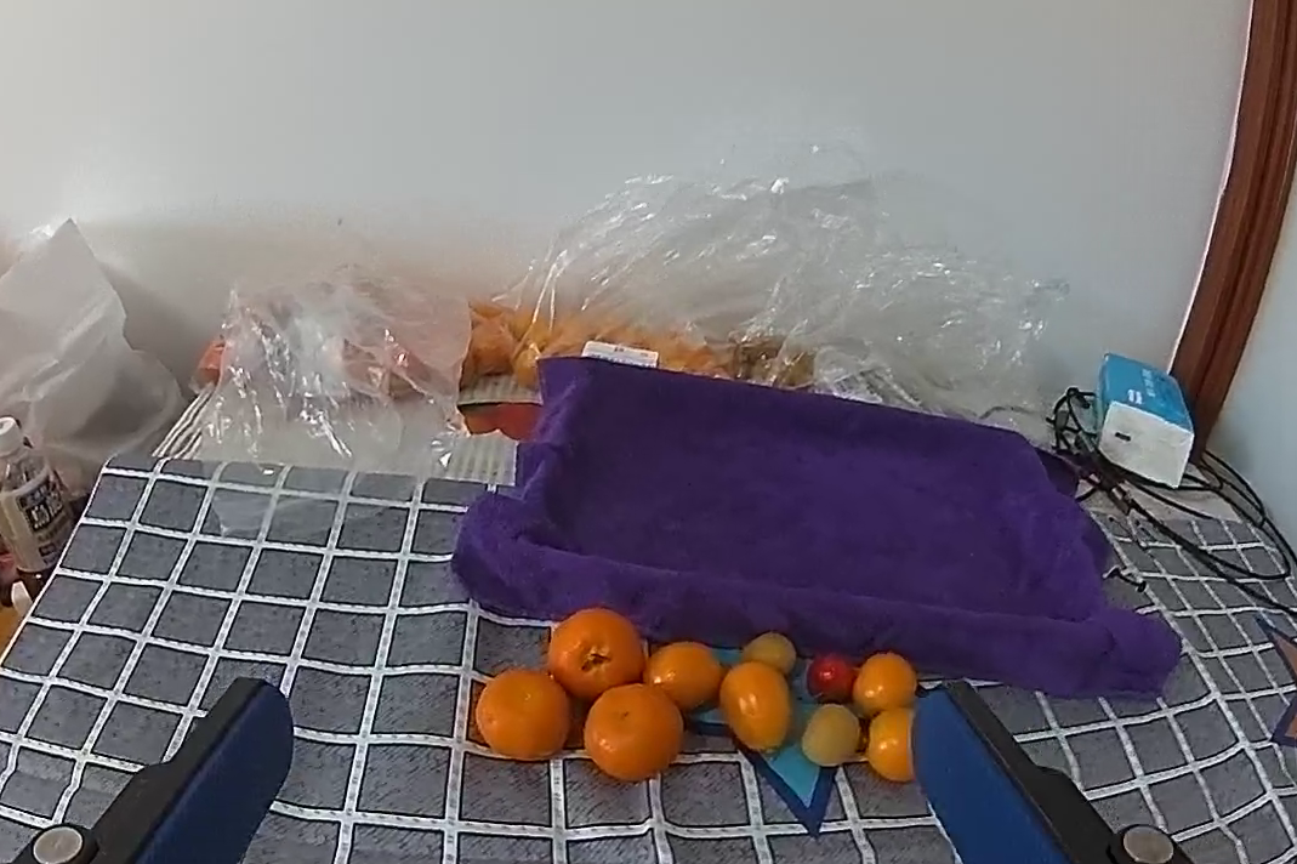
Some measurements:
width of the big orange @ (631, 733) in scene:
3.9 centimeters
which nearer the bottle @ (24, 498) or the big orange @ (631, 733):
The big orange
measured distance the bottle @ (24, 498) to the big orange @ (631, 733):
45.0 centimeters
